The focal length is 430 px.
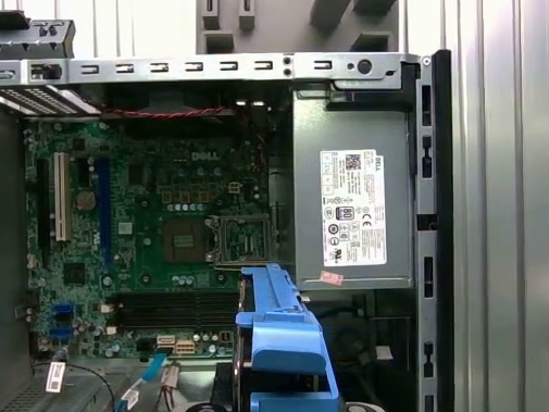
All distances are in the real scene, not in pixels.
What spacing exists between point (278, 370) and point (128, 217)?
1.147ft

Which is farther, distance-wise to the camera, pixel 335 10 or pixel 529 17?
pixel 529 17

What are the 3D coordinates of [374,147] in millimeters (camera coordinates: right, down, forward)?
(67, -39, 294)

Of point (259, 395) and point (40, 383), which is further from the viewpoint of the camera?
point (40, 383)

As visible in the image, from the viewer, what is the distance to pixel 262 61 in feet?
0.899

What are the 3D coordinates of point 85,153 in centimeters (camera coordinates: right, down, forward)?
(-18.9, -5.2, 41.8)

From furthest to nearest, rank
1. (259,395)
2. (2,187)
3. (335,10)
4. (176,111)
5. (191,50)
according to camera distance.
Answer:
(191,50), (335,10), (2,187), (176,111), (259,395)

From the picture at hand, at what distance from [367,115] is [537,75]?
0.285 metres

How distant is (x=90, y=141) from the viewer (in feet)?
1.374

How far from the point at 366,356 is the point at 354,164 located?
0.232 meters

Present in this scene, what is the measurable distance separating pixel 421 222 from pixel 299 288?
0.299ft

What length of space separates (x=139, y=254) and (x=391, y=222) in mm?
252

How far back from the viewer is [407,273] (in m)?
0.294

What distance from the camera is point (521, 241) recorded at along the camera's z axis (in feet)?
1.526

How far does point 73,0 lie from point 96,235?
0.245 metres

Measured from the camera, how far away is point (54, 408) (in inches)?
13.80

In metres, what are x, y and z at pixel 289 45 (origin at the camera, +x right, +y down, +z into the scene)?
(0.015, -0.165, 0.444)

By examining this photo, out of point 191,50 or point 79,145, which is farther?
point 191,50

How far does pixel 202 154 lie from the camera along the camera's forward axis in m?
0.426

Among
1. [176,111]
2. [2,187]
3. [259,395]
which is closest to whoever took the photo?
[259,395]

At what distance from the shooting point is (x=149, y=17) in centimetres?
44.0

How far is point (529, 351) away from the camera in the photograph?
1.529 feet

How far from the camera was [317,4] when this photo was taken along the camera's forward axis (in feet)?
1.341
